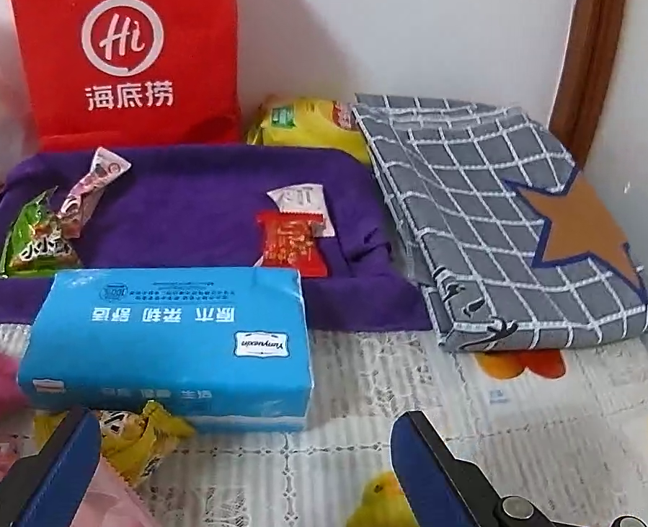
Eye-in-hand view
[request] What's the distance to the yellow bag at (310,124) from the camera position?
[reply] Close to 477 mm.
[request] Estimate the camera's range to the table at (490,456).
[reply] Roughly 245 mm from the viewpoint.
[request] I'd like the distance from the camera to the blue tissue pack at (173,340).
[reply] The blue tissue pack at (173,340) sits about 211 mm away.
[request] Along the viewing direction, how far away is the purple towel at (187,210)?
[reply] About 393 mm from the camera.
[request] Estimate the distance between the camera and the folded checked cloth at (497,225).
[reply] 397 mm.
[request] please estimate depth for point (389,326)
[reply] I'd say 314 mm.
[request] From the camera's point of view, which is nearer: point (73,155) or point (491,297)?
[reply] Point (491,297) is closer to the camera.
